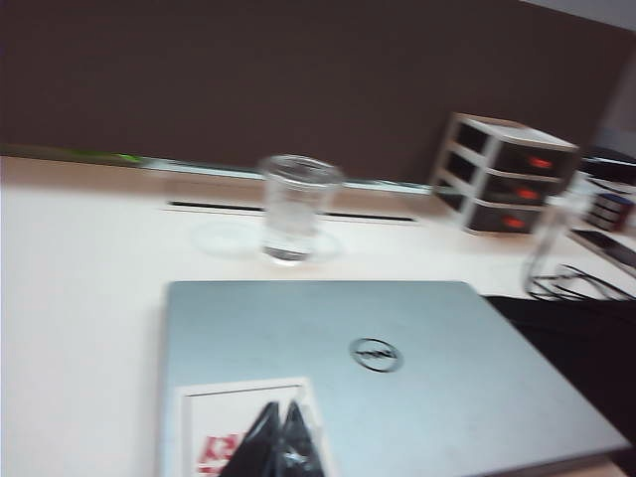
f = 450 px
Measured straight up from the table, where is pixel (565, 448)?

around 0.8 inches

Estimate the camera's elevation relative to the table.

around 9.7 inches

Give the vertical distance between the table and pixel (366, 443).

around 0.8 inches

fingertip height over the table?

around 6.8 inches

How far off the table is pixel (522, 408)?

around 0.8 inches

